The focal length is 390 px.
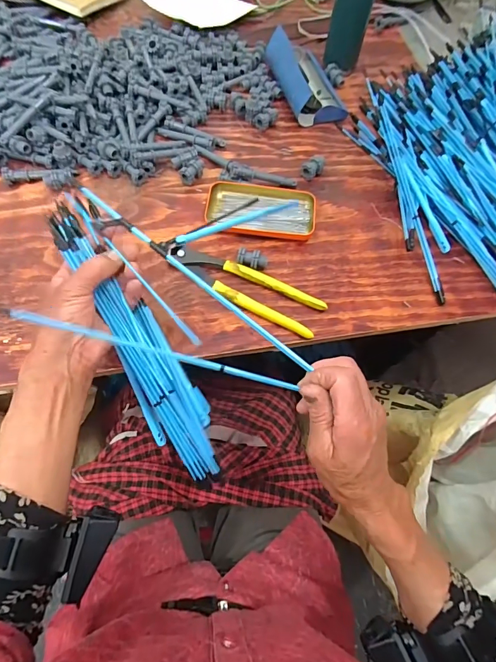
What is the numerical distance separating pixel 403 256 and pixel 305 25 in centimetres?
54.1

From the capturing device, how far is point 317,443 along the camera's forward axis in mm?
326

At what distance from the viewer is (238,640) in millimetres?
294

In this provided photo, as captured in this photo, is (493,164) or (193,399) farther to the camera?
(493,164)

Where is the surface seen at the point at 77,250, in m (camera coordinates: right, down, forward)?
(-0.162, -0.077, 0.369)

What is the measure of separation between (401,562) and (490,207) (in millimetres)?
462

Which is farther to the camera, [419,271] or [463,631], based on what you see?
[419,271]

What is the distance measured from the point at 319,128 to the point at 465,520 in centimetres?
66.8

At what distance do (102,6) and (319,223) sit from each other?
0.621 m

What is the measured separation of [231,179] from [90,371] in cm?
34.0

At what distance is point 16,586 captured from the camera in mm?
291

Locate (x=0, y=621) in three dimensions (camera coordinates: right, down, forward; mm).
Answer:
(-179, 210, 281)

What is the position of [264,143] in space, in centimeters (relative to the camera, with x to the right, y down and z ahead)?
(2.5, -29.3, 60.7)

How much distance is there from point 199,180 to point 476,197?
0.388 metres

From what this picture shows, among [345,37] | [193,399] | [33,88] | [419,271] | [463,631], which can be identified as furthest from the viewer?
[345,37]

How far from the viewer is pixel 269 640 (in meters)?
0.296

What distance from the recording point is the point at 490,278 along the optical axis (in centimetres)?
50.8

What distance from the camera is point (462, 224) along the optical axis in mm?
528

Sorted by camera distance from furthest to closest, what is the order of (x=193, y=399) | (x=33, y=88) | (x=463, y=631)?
1. (x=33, y=88)
2. (x=193, y=399)
3. (x=463, y=631)

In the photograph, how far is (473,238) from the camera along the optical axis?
52.3 centimetres

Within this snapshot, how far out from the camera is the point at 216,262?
1.642ft

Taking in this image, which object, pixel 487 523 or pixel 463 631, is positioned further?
pixel 487 523

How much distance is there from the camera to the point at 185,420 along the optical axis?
41.8cm
